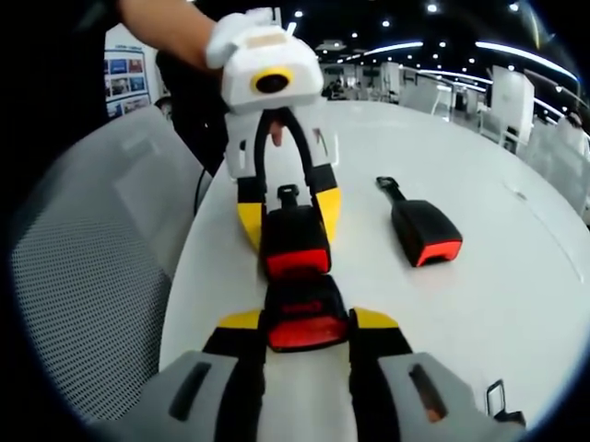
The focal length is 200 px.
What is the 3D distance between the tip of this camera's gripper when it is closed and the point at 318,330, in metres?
0.03

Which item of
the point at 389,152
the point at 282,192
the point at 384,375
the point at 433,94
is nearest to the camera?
the point at 384,375

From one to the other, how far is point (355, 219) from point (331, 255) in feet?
0.19

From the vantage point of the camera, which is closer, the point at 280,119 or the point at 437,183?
the point at 280,119

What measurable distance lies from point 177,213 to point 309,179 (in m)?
0.20

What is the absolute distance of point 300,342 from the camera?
9.6 centimetres

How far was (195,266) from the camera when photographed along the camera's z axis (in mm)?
171

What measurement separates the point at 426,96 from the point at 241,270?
5.548 feet

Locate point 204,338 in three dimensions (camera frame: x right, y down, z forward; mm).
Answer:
(-74, 85, 115)

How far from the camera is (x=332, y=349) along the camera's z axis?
0.11 m

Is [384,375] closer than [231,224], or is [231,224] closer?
[384,375]

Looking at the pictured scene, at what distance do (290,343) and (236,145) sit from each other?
0.15m

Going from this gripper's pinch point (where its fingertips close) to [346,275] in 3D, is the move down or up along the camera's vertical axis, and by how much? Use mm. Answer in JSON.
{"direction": "up", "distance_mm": 21}

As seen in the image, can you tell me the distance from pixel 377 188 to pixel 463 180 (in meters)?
0.20

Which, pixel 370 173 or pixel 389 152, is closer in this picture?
pixel 370 173

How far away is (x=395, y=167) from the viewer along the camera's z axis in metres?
0.30

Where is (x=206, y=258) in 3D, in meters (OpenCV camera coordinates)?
(-0.097, 0.033, 0.178)

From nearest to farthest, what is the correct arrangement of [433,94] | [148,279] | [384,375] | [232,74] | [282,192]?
[384,375] → [232,74] → [148,279] → [282,192] → [433,94]

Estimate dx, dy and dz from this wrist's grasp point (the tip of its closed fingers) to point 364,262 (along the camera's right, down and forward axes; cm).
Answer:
(5.0, -3.0, 3.3)

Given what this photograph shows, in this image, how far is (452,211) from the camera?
198mm

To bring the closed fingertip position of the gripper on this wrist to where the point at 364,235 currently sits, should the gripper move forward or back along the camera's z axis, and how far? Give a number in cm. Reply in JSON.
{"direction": "forward", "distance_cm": 5.8}

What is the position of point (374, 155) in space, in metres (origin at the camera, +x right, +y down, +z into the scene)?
(0.142, -0.137, 0.343)

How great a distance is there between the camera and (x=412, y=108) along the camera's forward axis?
1156 millimetres

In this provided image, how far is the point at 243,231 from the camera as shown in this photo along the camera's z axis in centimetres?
20.5

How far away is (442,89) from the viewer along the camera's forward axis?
3.62 metres

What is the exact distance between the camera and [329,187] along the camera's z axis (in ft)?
0.53

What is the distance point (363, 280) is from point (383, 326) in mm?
66
